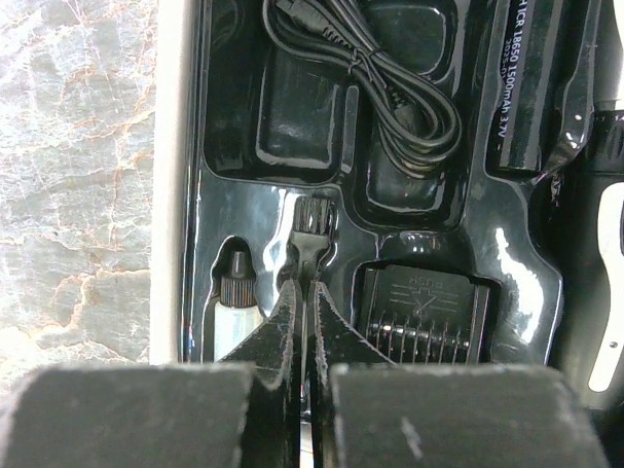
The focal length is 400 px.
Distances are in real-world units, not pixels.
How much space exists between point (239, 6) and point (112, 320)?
0.19 meters

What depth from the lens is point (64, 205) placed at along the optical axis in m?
0.24

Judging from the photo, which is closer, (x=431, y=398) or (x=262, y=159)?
(x=431, y=398)

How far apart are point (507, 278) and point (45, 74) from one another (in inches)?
10.38

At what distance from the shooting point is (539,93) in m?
0.13

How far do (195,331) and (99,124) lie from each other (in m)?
0.14

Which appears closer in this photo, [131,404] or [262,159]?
[131,404]

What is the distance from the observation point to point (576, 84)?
12.9 centimetres

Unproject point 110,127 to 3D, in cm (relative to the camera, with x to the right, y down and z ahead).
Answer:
(-11.4, -6.0, 22.6)

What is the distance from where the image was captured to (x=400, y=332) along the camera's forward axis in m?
0.16

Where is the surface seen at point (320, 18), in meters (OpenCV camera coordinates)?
(0.003, -0.091, 0.168)

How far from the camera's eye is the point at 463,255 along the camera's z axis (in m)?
0.14

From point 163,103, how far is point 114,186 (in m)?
0.10

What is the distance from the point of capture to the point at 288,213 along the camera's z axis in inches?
6.02

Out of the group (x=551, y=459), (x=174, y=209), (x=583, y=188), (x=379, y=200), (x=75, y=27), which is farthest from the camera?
(x=75, y=27)

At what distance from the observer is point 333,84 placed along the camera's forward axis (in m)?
0.18

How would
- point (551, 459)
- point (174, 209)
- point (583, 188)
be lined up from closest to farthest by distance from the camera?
1. point (551, 459)
2. point (583, 188)
3. point (174, 209)

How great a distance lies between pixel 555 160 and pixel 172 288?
0.15m

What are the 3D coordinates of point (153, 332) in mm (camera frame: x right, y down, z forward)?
(-65, 41, 165)

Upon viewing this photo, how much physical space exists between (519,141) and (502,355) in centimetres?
7.5

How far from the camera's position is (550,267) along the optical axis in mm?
136

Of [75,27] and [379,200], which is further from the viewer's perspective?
[75,27]

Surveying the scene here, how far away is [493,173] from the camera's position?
0.14 metres
